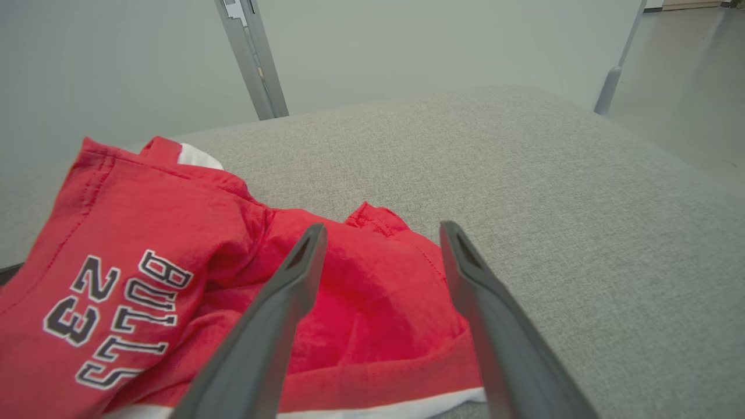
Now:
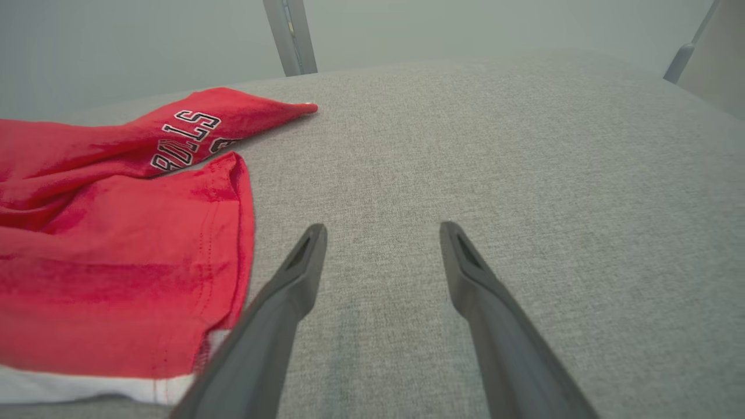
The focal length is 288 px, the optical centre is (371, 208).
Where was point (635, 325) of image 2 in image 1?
[523, 301]
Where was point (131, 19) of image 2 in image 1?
[109, 72]
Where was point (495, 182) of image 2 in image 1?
[424, 202]
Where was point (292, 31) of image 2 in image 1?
[262, 77]
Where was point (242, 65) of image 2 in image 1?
[217, 109]
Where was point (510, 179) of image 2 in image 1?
[437, 198]
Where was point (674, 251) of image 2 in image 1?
[559, 244]
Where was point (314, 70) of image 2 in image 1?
[285, 110]
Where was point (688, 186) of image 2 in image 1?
[576, 193]
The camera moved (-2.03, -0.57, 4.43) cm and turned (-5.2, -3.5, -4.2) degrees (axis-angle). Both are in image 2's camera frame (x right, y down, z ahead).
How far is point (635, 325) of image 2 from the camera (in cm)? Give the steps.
Match in image 1: (523, 301)
Lens distortion: too large to triangulate
Estimated depth ≈ 12.2 cm
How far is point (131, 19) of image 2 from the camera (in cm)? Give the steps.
Match in image 1: (109, 72)
Lens distortion: too large to triangulate
Estimated depth ≈ 53.9 cm
